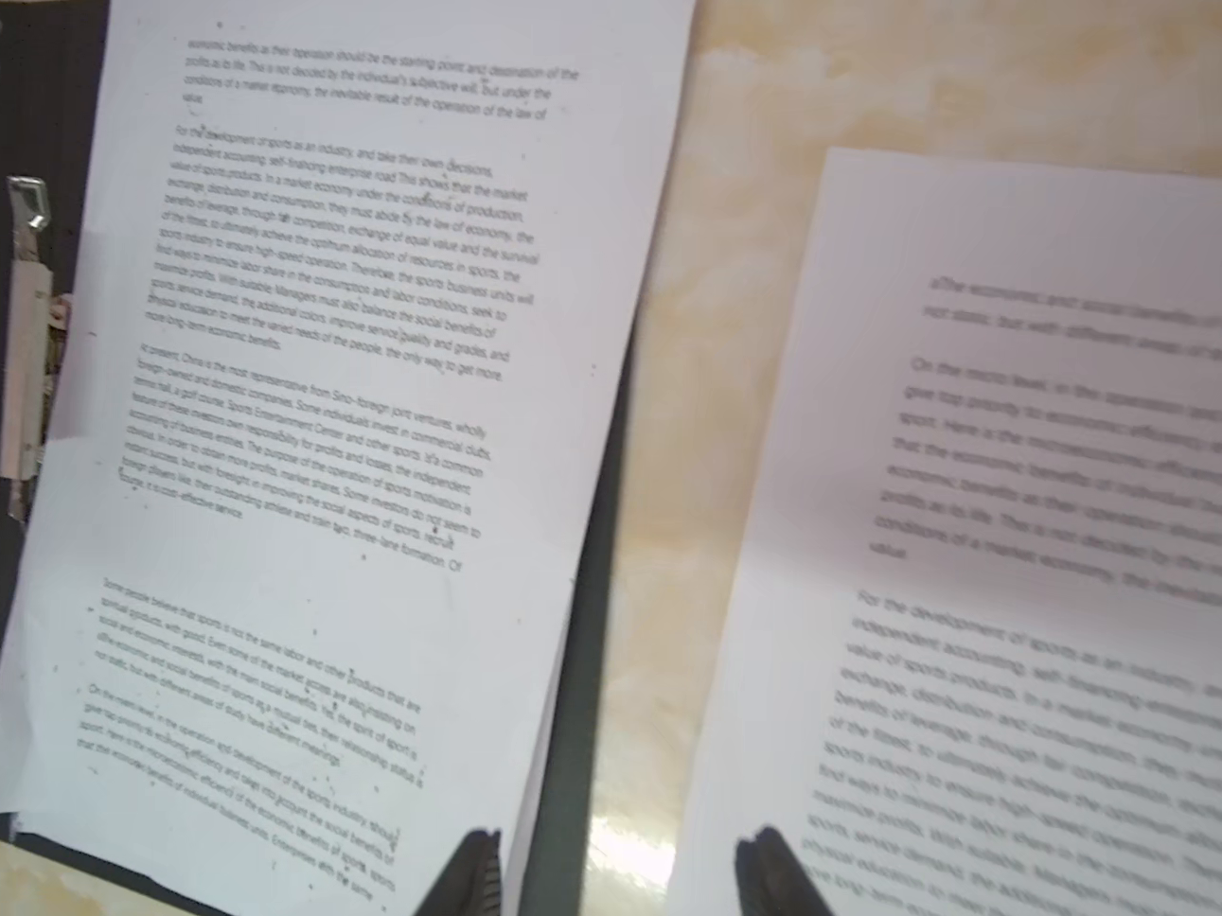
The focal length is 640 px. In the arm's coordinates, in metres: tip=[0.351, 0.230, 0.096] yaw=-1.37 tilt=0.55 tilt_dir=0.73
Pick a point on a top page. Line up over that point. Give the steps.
Top page: pixel (322, 427)
Where the gripper would land: (701, 696)
Error right in the image ≈ -0.124 m
Error up in the image ≈ 0.074 m
Image right, in the arm's axes = (cos(yaw), sin(yaw)) = (cos(-1.37), sin(-1.37)) = (0.199, -0.980)
Image up, in the arm's axes = (-sin(yaw), cos(yaw)) = (0.980, 0.199)
Move = error right × image right + error up × image up = -0.124 × (0.199, -0.980) + 0.074 × (0.980, 0.199) = (0.048, 0.136) m
Target = tip + move = (0.351, 0.230) + (0.048, 0.136) = (0.399, 0.366) m
Length of the move = √(0.048² + 0.136²) = 0.144 m
Lined up to begin with (within 0.02 m)? 0.144 ≥ 0.02, so no
